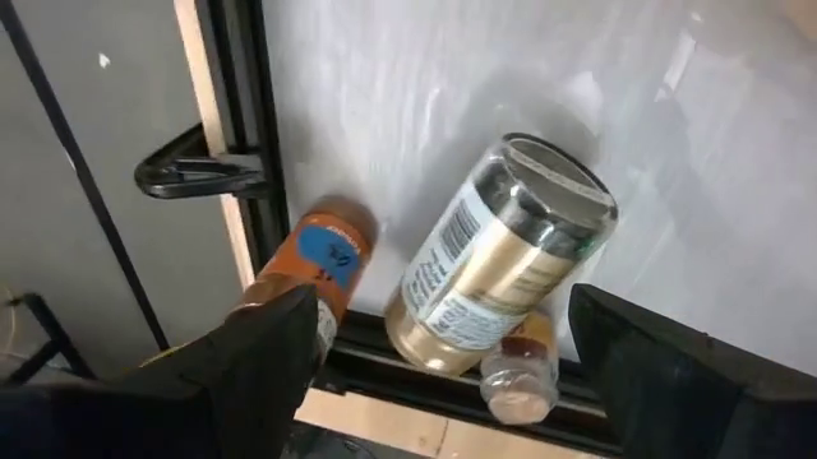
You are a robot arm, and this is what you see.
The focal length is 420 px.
(1) Passing an item from the spot of the wide jar @ 503,276 to the spot of the slim orange-labelled jar @ 324,253, which image direction does it move: left or right?
Solution: left
(2) If you index the photo as a matrix with rows counted from the top, does the slim orange-labelled jar @ 324,253 sit in an earlier row than the small pale jar @ 518,381?
Solution: yes
(3) If you cut out the small pale jar @ 518,381 and the slim orange-labelled jar @ 324,253 and pasted them in a row keeping their left-to-right order, which would be leftmost, the small pale jar @ 518,381 or the slim orange-labelled jar @ 324,253?
Solution: the slim orange-labelled jar
